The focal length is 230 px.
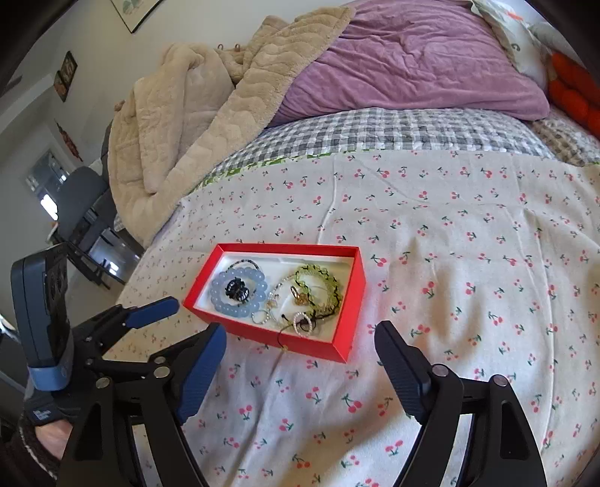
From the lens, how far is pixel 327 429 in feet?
0.524

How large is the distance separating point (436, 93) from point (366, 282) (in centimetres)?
47.8

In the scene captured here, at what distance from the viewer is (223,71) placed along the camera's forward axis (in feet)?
2.038

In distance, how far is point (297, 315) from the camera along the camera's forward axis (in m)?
0.191

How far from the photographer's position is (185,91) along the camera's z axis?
21.96 inches

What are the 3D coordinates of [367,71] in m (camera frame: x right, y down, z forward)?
(0.161, -0.465, 0.397)

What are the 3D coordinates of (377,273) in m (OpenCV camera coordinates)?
(0.081, 0.010, 0.237)

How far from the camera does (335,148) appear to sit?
1.149ft

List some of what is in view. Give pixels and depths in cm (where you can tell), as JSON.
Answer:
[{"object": "purple pillow", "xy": [413, 60]}, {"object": "chair", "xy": [82, 210]}, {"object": "cherry-print sheet", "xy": [469, 262], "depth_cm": 18.9}, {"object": "pale blue bead bracelet", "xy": [224, 304]}, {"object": "beige quilted blanket", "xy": [187, 124], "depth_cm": 61.4}, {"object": "green bead bracelet", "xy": [330, 285]}]

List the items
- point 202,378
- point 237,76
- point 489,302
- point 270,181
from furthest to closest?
point 237,76 > point 270,181 > point 489,302 > point 202,378

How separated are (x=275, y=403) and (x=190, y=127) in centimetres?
82.5

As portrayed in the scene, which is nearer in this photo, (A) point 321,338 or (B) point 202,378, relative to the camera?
(B) point 202,378

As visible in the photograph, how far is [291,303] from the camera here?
216 mm

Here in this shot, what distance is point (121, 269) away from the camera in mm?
2031

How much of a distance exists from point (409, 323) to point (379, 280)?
58 mm

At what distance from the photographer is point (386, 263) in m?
0.238

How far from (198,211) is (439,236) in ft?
1.550

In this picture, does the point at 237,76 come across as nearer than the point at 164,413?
No
